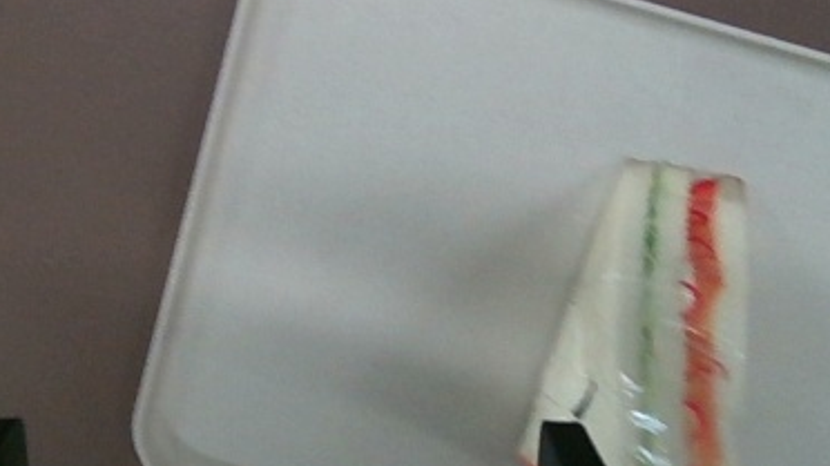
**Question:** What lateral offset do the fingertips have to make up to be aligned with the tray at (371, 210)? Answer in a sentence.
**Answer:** The off-center distance of the tray at (371, 210) from the gripper centerline is 2.1 cm to the right.

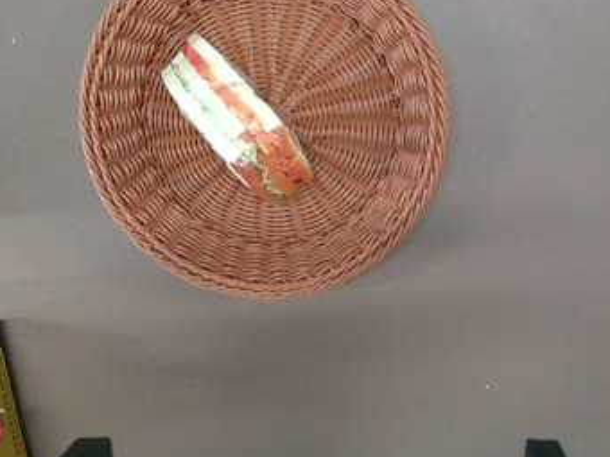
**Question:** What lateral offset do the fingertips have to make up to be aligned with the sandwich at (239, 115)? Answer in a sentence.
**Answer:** The off-center distance of the sandwich at (239, 115) from the gripper centerline is 8.3 cm to the left.

